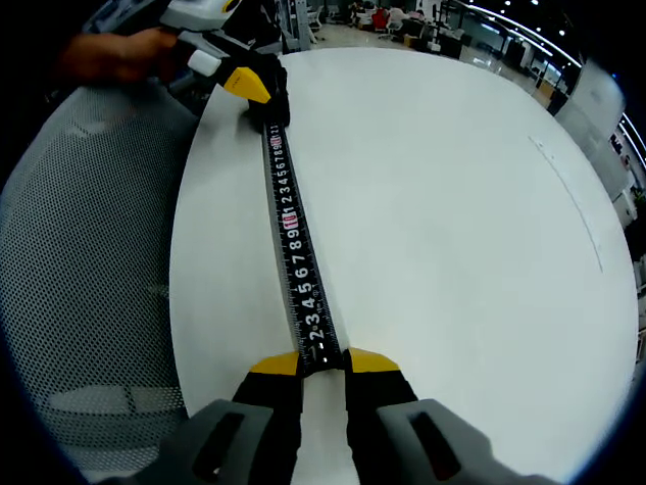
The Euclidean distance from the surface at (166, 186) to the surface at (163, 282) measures 4.9 inches.
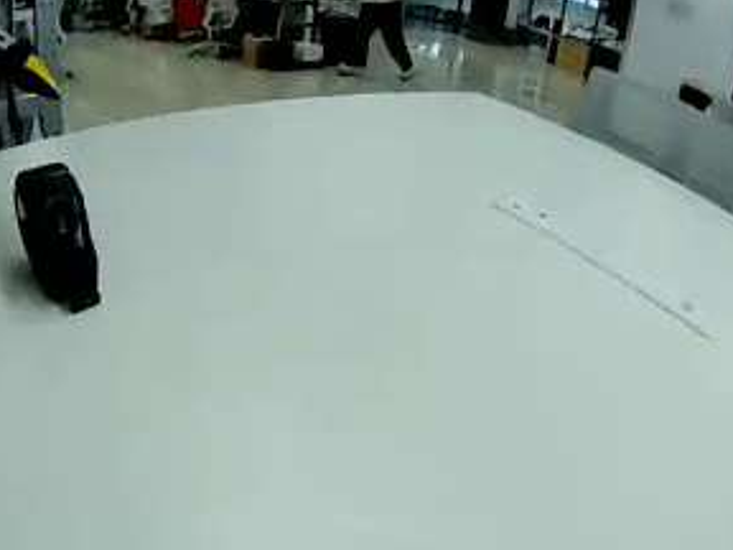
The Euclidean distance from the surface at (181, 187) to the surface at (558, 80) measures 238.5 inches.
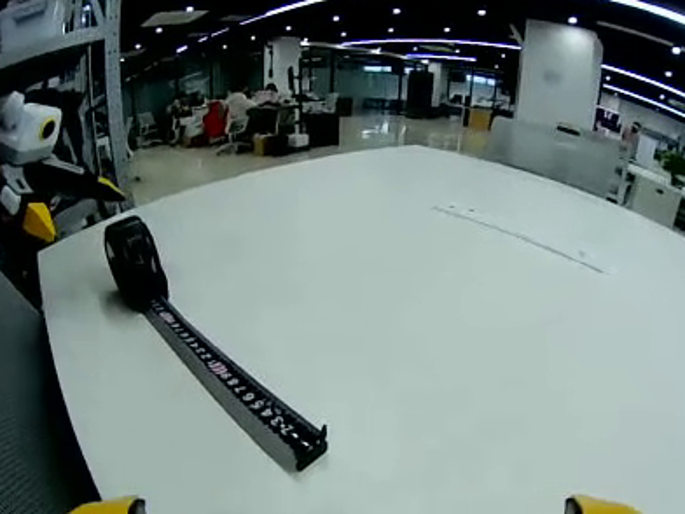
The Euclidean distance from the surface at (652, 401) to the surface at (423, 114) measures 260.4 inches.
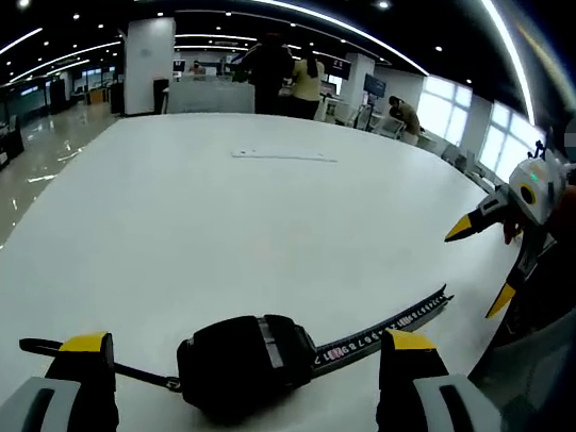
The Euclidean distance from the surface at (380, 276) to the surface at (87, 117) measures 234.3 inches.
